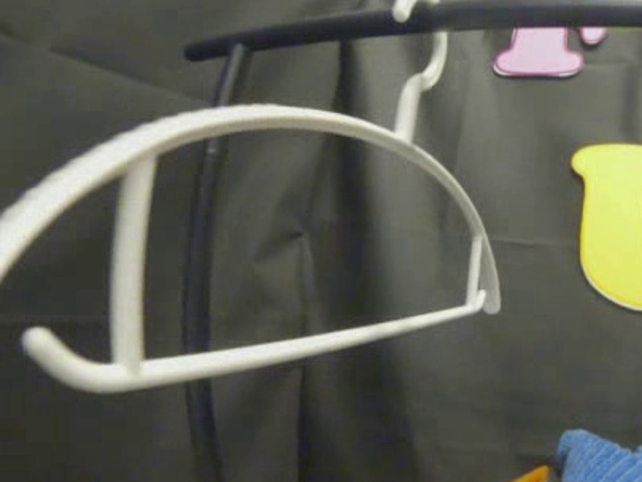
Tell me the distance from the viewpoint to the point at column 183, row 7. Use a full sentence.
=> Relative to the camera, the point at column 183, row 7 sits at a depth of 0.800 m.
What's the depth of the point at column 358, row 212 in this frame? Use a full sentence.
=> Looking through the camera, the point at column 358, row 212 is about 0.935 m away.
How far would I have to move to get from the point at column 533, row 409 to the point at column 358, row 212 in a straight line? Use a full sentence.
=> Measured point to point, the point at column 533, row 409 and the point at column 358, row 212 are 0.491 m apart.
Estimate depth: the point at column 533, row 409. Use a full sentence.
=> By my estimate, the point at column 533, row 409 is 0.687 m from the camera.
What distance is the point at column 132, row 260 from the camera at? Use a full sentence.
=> Seen from the camera, the point at column 132, row 260 lies at a depth of 0.124 m.
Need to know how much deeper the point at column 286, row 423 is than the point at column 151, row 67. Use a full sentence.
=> In this image, the point at column 286, row 423 is behind the point at column 151, row 67 by roughly 0.129 m.
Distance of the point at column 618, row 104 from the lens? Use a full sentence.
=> The distance from the camera to the point at column 618, row 104 is 0.741 m.
